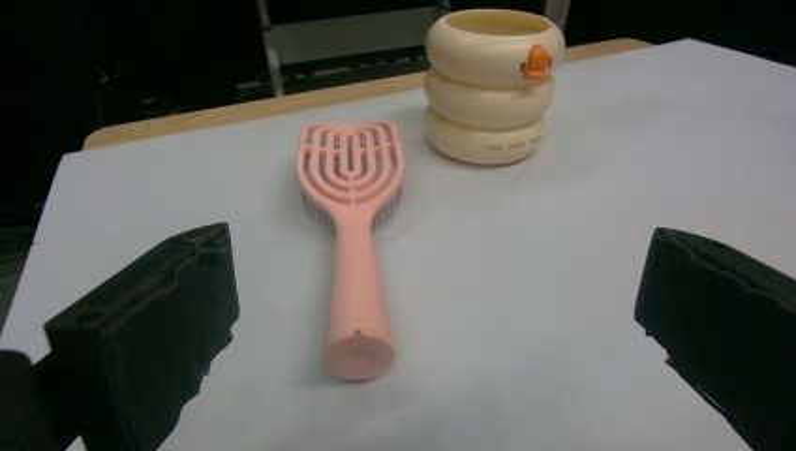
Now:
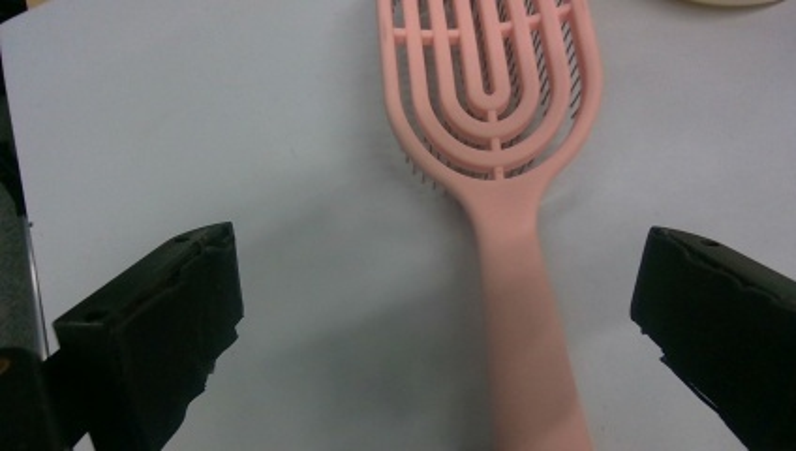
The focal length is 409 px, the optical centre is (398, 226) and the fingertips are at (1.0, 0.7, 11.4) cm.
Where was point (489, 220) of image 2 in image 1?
[344, 220]
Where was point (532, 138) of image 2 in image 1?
[370, 187]
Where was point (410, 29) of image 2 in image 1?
[314, 145]
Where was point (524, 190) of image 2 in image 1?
[364, 209]
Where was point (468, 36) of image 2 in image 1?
[343, 151]
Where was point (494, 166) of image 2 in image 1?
[350, 198]
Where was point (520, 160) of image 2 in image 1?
[364, 196]
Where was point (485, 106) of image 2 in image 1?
[348, 175]
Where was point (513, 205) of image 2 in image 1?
[357, 215]
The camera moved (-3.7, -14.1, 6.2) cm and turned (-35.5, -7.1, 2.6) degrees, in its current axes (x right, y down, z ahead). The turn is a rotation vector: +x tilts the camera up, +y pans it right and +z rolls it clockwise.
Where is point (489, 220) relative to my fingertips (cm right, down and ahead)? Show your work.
Match in image 1: (344, 220)
Lens distortion: small
Without the rotation = (344, 220) rotated by (35.5, 7.1, -2.6) degrees = (383, -71)
Parallax in y = -71 − 220 = -291 px
Pixels from centre = -71 − 226 = -297 px
Depth = (focal length × move down − pixels from centre × move ahead) / parallax = (409 × (-14.1) − (-297) × 6.2) / (-291) = (-5766.9 − (-1841.4)) / (-291) = -3925.5 / (-291) = 13.5 cm
Right of the camera = (x − centre x) × depth / focal length = (489 − 398) × 13.5 / 409 = 3.0 cm
Down from the camera = (y − centre y) × depth / focal length = (220 − 226) × 13.5 / 409 = -0.2 cm
Offset = (right, down, depth) − fingertips = (3.0, -0.2, 13.5) − (1.0, 0.7, 11.4) = (2.0, -0.9, 2.1) cm
Between the fingers? no
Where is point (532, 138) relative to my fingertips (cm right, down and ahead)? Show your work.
Match in image 1: (370, 187)
Lens distortion: small
Without the rotation = (370, 187) rotated by (35.5, 7.1, -2.6) degrees = (412, -128)
Parallax in y = -128 − 138 = -266 px
Pixels from centre = -128 − 226 = -354 px
Depth = (focal length × move down − pixels from centre × move ahead) / parallax = (409 × (-14.1) − (-354) × 6.2) / (-266) = (-5766.9 − (-2194.8)) / (-266) = -3572.1 / (-266) = 13.4 cm
Right of the camera = (x − centre x) × depth / focal length = (532 − 398) × 13.4 / 409 = 4.4 cm
Down from the camera = (y − centre y) × depth / focal length = (138 − 226) × 13.4 / 409 = -2.9 cm
Offset = (right, down, depth) − fingertips = (4.4, -2.9, 13.4) − (1.0, 0.7, 11.4) = (3.4, -3.6, 2.0) cm
Between the fingers? no
